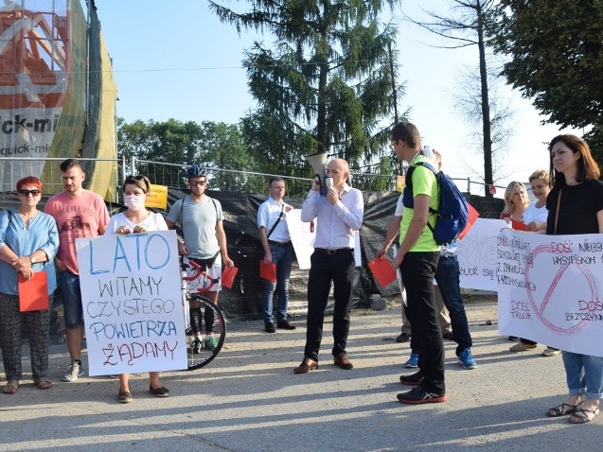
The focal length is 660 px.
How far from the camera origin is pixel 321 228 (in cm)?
616

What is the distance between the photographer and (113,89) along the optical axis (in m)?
15.2

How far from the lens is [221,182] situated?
1174cm

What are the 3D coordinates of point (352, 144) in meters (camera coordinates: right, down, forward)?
(1.82, -2.91, 23.50)

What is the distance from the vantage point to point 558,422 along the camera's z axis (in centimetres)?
448

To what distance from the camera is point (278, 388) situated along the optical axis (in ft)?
18.5

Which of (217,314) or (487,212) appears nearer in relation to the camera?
(217,314)

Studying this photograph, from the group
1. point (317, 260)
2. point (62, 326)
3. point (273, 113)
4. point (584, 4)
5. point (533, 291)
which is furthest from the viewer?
point (273, 113)

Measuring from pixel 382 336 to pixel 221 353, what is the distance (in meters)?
2.05

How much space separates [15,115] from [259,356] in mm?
7803

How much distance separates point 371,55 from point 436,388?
19810mm

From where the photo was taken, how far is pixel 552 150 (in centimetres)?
461

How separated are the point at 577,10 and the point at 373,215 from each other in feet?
26.4

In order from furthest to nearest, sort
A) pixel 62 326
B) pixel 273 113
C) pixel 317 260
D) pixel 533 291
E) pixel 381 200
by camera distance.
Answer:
1. pixel 273 113
2. pixel 381 200
3. pixel 62 326
4. pixel 317 260
5. pixel 533 291

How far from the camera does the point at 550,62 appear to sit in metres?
15.5

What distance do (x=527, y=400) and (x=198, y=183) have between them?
13.3 feet

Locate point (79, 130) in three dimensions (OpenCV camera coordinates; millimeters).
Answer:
(-4287, -1860, 12905)

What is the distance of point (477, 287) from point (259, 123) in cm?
1585

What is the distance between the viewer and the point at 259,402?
5190 mm

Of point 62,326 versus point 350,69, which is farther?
point 350,69

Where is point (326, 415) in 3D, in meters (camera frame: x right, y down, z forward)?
(0.18, 1.37, 4.77)

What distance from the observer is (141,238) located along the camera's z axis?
18.1 feet

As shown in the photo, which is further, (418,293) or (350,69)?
(350,69)
